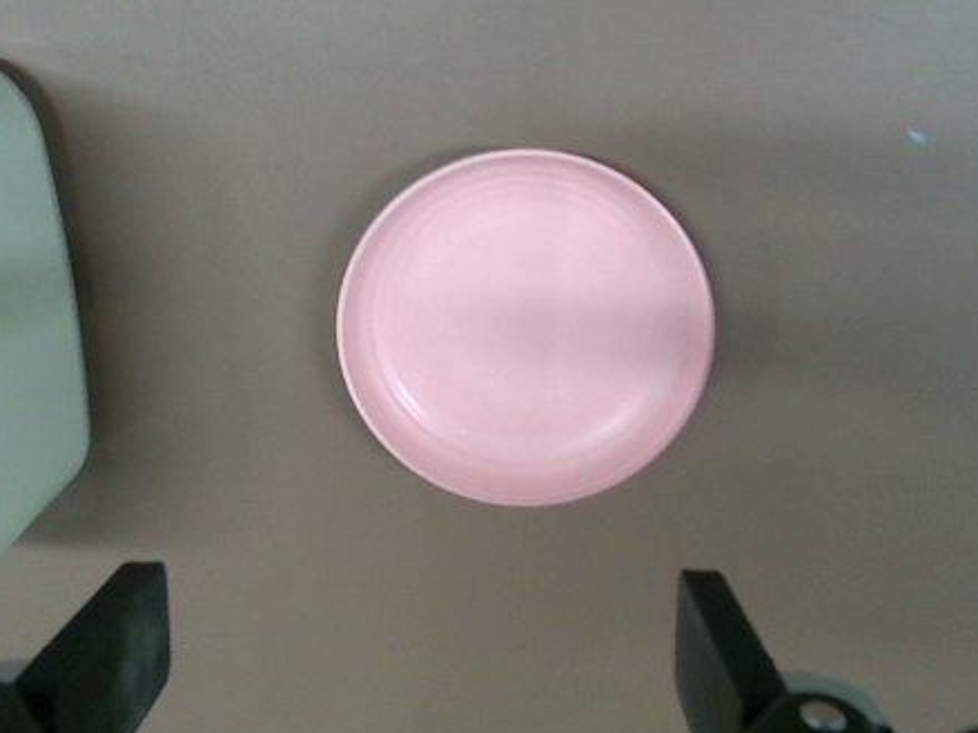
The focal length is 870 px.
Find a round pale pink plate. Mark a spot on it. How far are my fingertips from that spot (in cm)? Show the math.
Where the fingertips would meet: pixel (425, 616), depth ≈ 16.4 cm
Round pale pink plate: pixel (529, 313), depth ≈ 47.9 cm
Forward = object depth − fingertip depth = 47.9 − 16.4 = 31.5 cm
Right of the fingertips ≈ 3.8 cm
Down from the fingertips ≈ -5.0 cm
Total distance = √(forward² + right² + down²) = √(31.5² + 3.8² + (-5.0)²) = 32.1 cm
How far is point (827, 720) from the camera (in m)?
0.102
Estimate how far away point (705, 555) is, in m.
0.524
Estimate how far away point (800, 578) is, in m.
0.526
